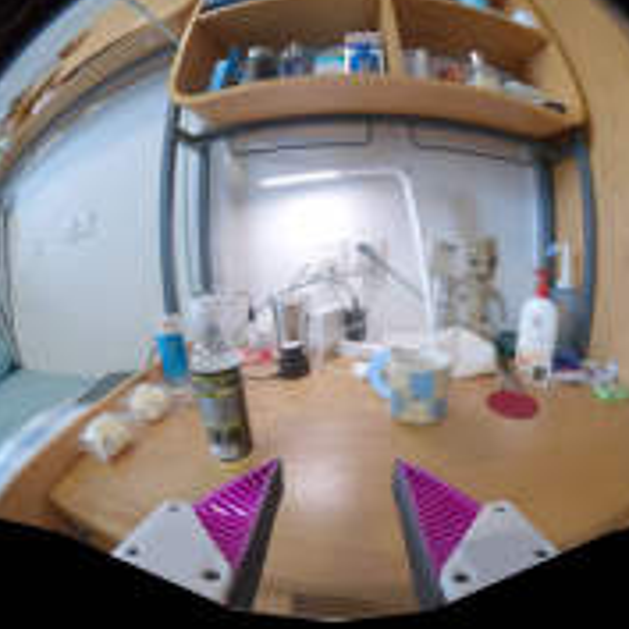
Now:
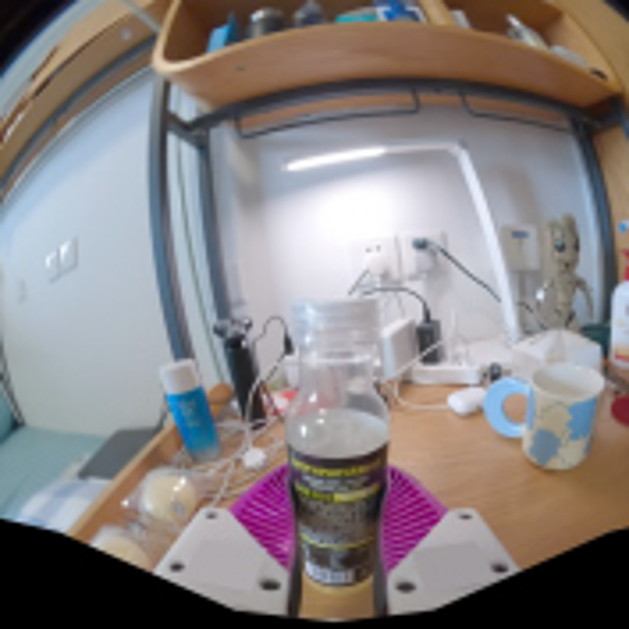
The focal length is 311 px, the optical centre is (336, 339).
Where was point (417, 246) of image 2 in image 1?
[360, 249]
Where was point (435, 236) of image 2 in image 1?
[377, 242]
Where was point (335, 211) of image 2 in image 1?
[300, 215]
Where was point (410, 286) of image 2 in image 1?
[349, 279]
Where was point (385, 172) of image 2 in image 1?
[342, 188]
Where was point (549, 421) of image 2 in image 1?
[396, 383]
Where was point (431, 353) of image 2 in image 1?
[351, 332]
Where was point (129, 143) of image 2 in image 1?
[146, 136]
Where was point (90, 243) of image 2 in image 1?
[106, 216]
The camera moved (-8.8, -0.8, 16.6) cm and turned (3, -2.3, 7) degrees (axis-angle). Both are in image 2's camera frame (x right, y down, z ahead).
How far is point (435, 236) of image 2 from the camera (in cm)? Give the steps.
In image 1: (377, 242)
Lens distortion: too large to triangulate
Depth ≈ 53.8 cm
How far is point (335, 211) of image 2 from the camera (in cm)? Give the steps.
In image 1: (300, 215)
Lens distortion: too large to triangulate
Depth ≈ 54.3 cm
